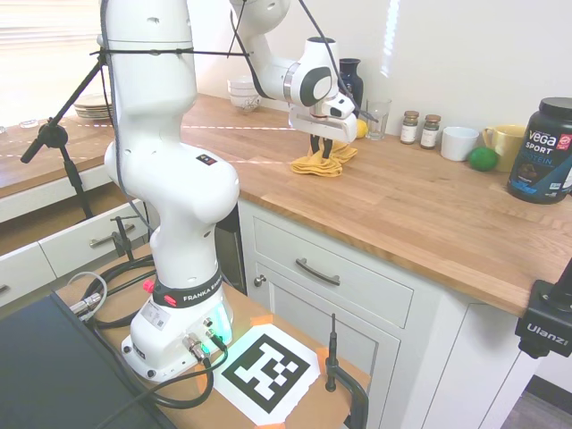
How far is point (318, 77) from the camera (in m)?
0.791
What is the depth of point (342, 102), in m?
0.907
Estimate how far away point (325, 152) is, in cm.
102.5
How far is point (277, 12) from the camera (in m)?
0.617
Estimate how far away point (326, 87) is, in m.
0.828
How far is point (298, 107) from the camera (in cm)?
97.5
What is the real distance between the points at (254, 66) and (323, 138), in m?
0.291
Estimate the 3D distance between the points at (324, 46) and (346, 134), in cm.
22.6
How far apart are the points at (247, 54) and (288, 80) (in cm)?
10.7
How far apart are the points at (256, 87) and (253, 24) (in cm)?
22.7
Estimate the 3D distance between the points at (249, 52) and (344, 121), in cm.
29.2
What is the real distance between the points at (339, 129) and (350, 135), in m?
0.036
